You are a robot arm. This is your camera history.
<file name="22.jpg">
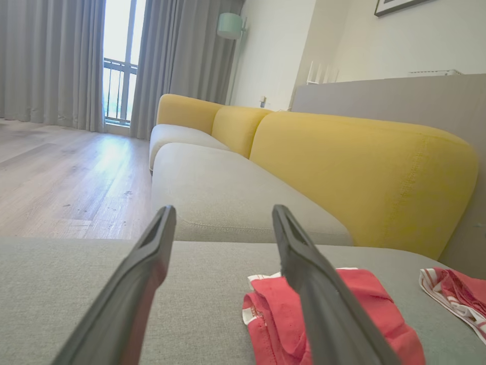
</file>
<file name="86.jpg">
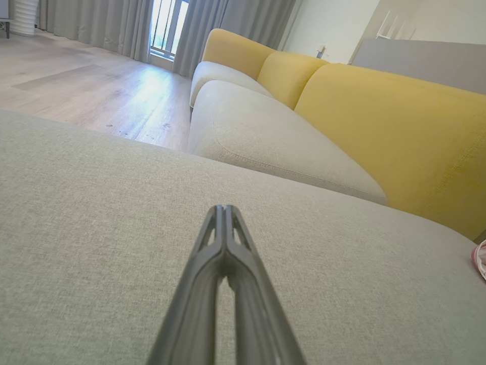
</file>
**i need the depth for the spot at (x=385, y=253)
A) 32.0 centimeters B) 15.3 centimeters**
A

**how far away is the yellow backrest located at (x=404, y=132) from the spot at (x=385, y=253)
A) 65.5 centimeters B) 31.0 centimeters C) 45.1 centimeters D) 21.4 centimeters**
A

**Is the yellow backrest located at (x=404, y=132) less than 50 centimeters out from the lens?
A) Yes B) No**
B

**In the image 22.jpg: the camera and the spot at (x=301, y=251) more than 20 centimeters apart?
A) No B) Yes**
A

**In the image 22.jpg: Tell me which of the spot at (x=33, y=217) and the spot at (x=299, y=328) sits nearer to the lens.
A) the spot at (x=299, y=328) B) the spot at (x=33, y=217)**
A

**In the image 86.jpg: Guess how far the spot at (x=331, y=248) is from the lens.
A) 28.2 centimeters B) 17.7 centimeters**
A

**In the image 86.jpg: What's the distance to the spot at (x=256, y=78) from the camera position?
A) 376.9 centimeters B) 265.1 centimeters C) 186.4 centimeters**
B

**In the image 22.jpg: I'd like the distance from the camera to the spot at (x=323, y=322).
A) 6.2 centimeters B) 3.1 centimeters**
A

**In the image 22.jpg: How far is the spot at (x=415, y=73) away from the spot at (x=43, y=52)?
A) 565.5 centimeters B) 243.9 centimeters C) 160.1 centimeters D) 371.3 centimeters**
D

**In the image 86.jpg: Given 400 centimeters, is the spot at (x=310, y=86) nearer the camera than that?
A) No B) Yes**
B

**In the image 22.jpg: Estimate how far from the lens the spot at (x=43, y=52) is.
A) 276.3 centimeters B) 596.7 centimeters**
A

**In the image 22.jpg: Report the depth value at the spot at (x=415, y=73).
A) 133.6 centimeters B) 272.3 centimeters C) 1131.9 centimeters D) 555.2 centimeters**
A

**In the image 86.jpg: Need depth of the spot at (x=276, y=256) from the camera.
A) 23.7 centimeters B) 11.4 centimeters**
A

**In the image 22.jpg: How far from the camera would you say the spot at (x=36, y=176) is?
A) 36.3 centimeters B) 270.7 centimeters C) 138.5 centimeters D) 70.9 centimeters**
C

